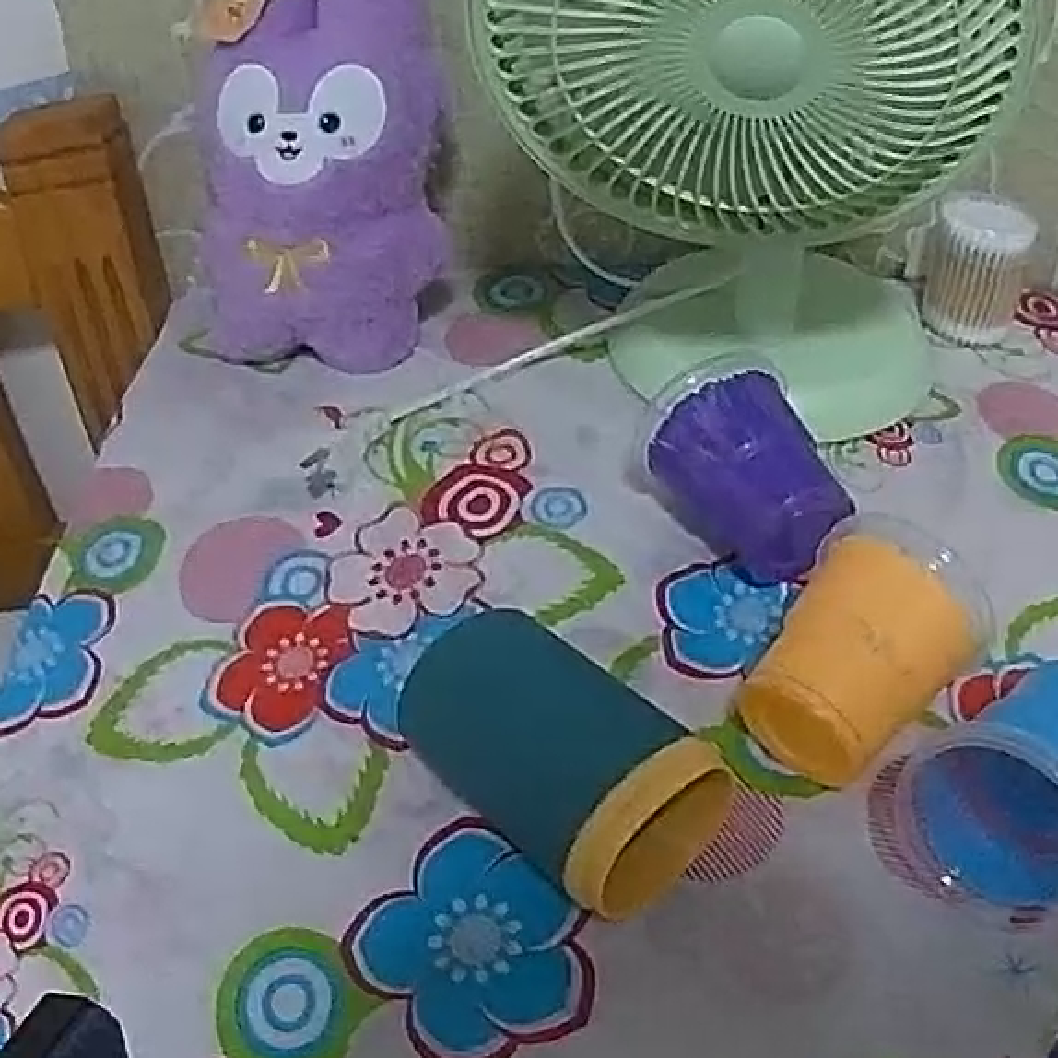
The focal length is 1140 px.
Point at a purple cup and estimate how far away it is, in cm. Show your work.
Location: (745, 469)
Endpoints: (690, 528), (808, 433)
Apparent size = √((808 − 690)² + (528 − 433)²) = 151 px
True size ≈ 6.5 cm
Depth = focal length × true size ÷ apparent size = 1140 × 6.5 ÷ 151 = 49.1 cm
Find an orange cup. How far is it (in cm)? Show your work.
Location: (856, 662)
Endpoints: (763, 751), (933, 569)
Apparent size = √((933 − 763)² + (751 − 569)²) = 249 px
True size ≈ 9.2 cm
Depth = focal length × true size ÷ apparent size = 1140 × 9.2 ÷ 249 = 42.1 cm
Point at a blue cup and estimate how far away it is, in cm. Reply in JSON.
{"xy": [1022, 810], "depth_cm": 40.2}
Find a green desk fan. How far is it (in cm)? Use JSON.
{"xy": [754, 82], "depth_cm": 37.0}
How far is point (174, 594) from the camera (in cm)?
49.1
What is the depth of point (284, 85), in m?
0.507
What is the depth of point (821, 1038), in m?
0.354
